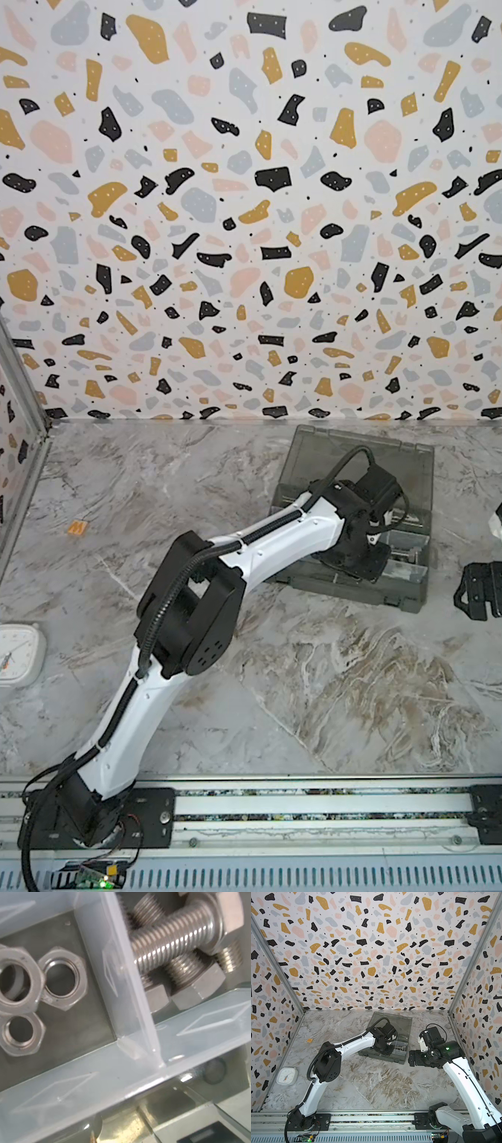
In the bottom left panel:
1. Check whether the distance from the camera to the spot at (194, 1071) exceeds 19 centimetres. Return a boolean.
False
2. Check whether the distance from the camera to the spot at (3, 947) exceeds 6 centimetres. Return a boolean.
True
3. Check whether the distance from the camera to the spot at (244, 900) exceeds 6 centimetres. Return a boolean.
True
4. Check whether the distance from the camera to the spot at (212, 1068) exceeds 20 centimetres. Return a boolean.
False
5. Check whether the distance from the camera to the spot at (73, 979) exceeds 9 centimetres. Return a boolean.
True
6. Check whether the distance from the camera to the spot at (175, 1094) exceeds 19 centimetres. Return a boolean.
False
